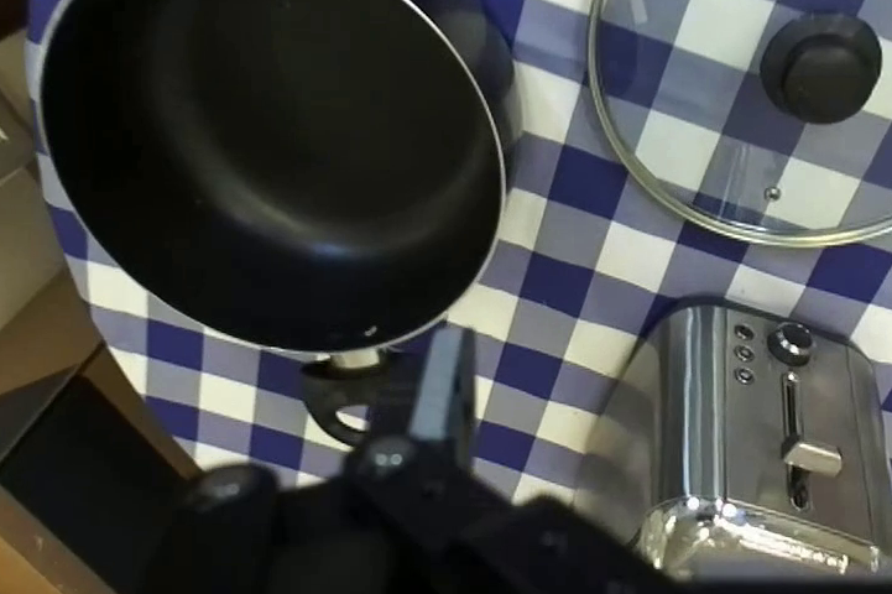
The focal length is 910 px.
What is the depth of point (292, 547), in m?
0.108
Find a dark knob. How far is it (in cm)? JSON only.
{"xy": [820, 68], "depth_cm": 45.0}
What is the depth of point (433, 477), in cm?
11.3
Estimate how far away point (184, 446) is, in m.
0.761
